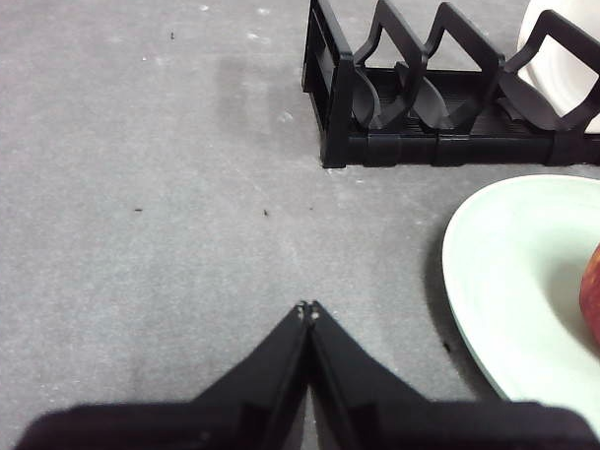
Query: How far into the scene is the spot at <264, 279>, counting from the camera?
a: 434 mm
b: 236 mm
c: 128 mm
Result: b
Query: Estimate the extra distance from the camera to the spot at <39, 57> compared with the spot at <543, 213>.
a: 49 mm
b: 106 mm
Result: b
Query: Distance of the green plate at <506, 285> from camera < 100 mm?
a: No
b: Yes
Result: a
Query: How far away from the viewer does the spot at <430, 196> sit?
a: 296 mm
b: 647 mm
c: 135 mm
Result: a
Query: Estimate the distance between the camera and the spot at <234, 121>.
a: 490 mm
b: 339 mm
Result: b
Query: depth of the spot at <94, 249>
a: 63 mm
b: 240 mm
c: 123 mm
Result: b
